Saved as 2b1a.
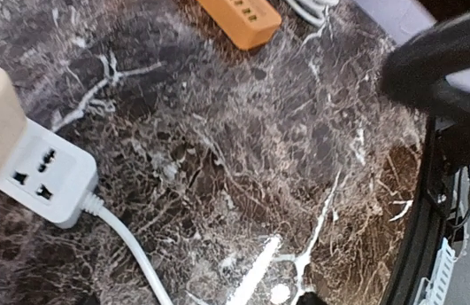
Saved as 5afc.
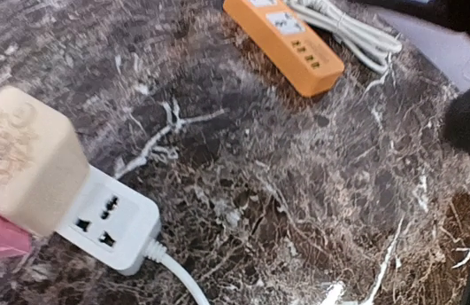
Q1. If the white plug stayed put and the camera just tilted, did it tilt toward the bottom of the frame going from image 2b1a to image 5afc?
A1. no

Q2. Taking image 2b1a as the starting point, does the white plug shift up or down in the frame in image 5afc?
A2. down

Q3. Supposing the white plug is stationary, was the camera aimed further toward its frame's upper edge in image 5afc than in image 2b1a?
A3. yes

